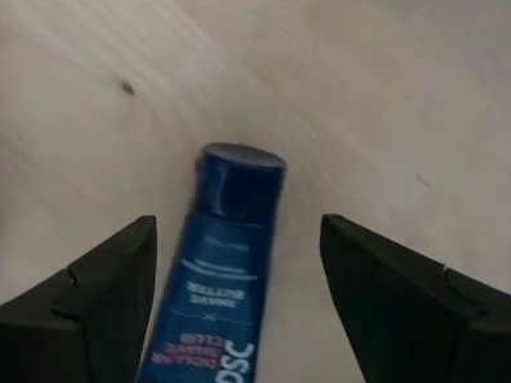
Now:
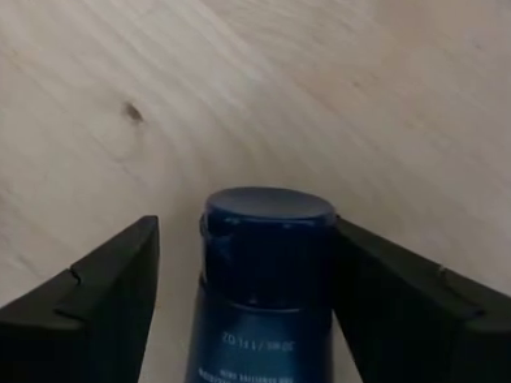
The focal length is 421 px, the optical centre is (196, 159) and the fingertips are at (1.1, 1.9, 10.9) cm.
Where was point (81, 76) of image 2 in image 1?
[86, 60]
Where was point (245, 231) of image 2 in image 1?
[229, 172]
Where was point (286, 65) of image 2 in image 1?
[241, 56]
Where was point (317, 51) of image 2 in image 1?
[263, 46]
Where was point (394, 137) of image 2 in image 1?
[314, 109]
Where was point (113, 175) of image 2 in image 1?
[112, 135]
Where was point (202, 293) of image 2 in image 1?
[191, 212]
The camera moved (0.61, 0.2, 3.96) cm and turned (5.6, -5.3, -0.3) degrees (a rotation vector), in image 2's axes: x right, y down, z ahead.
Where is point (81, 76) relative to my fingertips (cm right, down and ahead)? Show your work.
Same point in image 1: (86, 60)
Lens distortion: small
With the camera's turn undone = (86, 60) rotated by (-5.6, 5.3, 0.3) degrees = (129, 104)
Disparity in x = 129 - 81 = 48 px
Pixels from centre = 129 - 196 = -67 px
Depth = (focal length * move right - pixels from centre * move ahead) / disparity = (421 * 0.61 - (-67) * 3.96) / 48 = (256.81 - (-265.32)) / 48 = 522.13 / 48 = 10.9 cm
Right of the camera = (x - centre x) * depth / focal length = (81 - 196) * 10.9 / 421 = -3.0 cm
Down from the camera = (y - centre y) * depth / focal length = (76 - 159) * 10.9 / 421 = -2.1 cm
From the fingertips = (right, down, depth) - fingertips = (-3.0, -2.1, 10.9) - (1.1, 1.9, 10.9) = (-4.1, -4.0, 0.0) cm
Between the fingers? no
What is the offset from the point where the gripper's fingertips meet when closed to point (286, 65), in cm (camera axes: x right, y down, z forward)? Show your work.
Same point in image 1: (241, 56)
Lens distortion: small
With the camera's turn undone = (241, 56) rotated by (-5.6, 5.3, 0.3) degrees = (280, 98)
Disparity in y = 98 - 65 = 33 px
Pixels from centre = 98 - 159 = -61 px
Depth = (focal length * move down - pixels from centre * move ahead) / disparity = (421 * 0.2 - (-61) * 3.96) / 33 = (84.2 - (-241.56)) / 33 = 325.76 / 33 = 9.9 cm
Right of the camera = (x - centre x) * depth / focal length = (286 - 196) * 9.9 / 421 = 2.1 cm
Down from the camera = (y - centre y) * depth / focal length = (65 - 159) * 9.9 / 421 = -2.2 cm
From the fingertips = (right, down, depth) - fingertips = (2.1, -2.2, 9.9) - (1.1, 1.9, 10.9) = (1.0, -4.1, -1.0) cm
Between the fingers? no
